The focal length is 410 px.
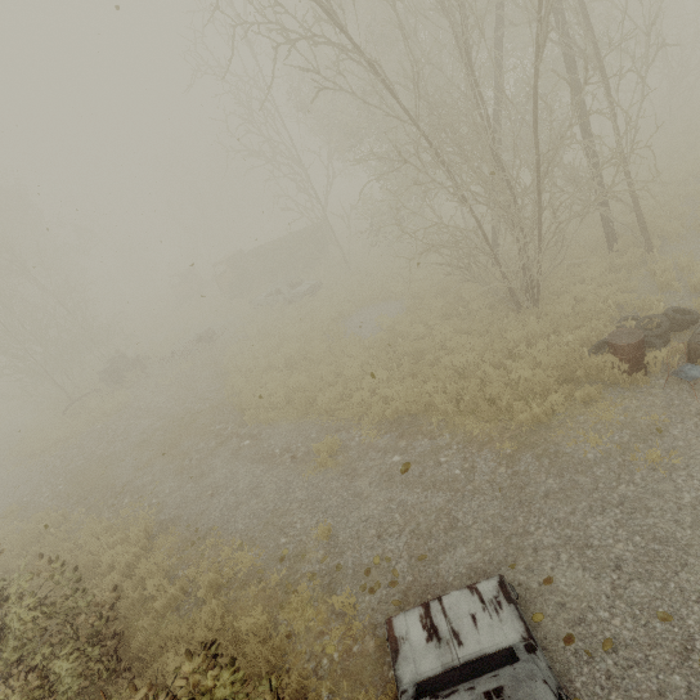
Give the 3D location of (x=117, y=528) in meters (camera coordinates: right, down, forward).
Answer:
(-6.00, 4.62, 10.63)

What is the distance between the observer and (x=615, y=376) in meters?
7.82

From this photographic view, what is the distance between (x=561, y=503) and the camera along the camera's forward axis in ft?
20.3

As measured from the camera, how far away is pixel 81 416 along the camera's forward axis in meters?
18.5

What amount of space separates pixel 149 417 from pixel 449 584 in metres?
14.1

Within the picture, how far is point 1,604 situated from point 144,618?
2.14 m

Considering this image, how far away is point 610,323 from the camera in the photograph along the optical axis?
9.66 meters

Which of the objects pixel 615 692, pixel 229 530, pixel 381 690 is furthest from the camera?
pixel 229 530

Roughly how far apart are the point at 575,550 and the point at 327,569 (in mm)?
3932

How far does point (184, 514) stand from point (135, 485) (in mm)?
3142

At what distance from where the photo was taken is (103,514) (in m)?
11.5

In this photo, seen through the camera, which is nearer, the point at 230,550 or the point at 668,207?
the point at 230,550

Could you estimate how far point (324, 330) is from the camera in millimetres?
15421

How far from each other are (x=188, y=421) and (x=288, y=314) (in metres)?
7.31

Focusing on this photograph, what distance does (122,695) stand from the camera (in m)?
5.84

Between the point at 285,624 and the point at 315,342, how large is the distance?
392 inches

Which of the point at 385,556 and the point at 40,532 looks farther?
the point at 40,532

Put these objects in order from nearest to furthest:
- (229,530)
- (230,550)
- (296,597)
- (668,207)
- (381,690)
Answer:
(381,690)
(296,597)
(230,550)
(229,530)
(668,207)

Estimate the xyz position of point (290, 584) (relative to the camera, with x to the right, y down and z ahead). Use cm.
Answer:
(-103, 407, 705)

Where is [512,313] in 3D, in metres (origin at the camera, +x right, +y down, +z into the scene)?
(4.44, -0.99, 11.19)

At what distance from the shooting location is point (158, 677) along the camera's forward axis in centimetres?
607

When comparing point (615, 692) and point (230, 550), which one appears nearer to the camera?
point (615, 692)
